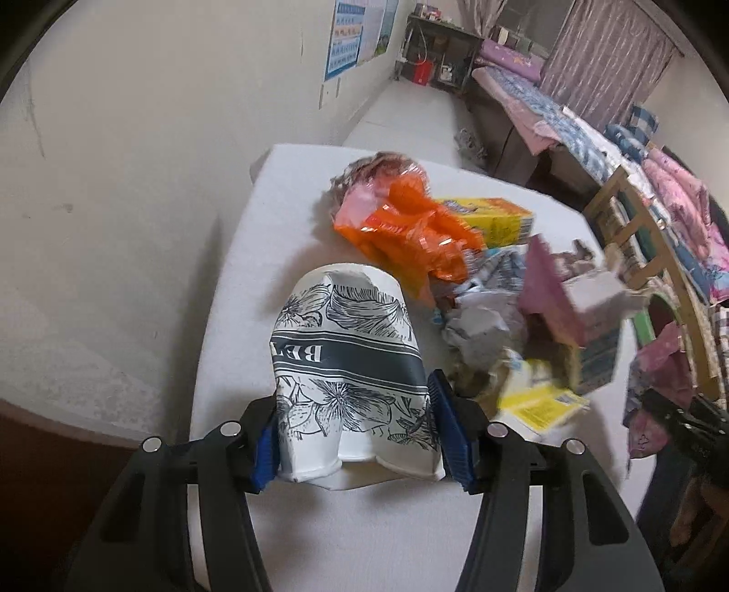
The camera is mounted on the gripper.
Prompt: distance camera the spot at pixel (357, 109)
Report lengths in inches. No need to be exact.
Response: 47

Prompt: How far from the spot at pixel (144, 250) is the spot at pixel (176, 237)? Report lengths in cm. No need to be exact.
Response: 7

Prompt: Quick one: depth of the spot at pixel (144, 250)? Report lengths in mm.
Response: 278

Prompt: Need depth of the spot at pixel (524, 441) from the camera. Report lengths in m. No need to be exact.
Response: 0.06

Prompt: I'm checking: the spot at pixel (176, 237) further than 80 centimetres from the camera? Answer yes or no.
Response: no

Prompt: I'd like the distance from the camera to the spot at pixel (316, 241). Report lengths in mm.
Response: 243

